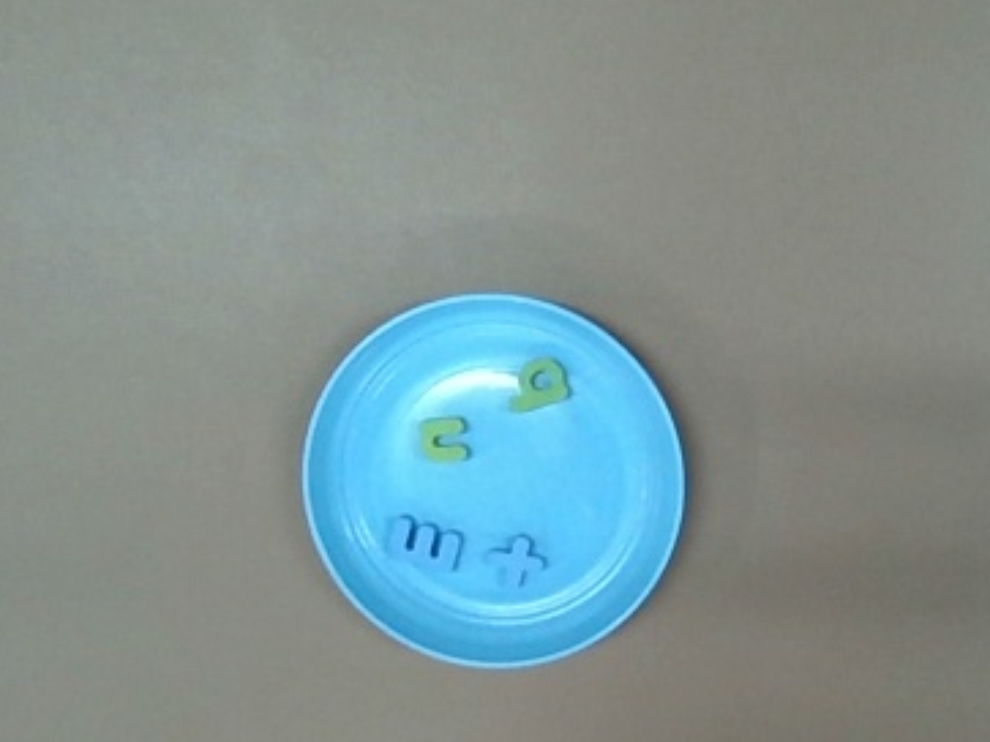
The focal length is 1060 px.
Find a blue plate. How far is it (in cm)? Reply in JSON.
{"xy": [495, 476], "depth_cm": 57.0}
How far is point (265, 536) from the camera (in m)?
0.581
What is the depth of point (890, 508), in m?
0.582
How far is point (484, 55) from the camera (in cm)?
52.9
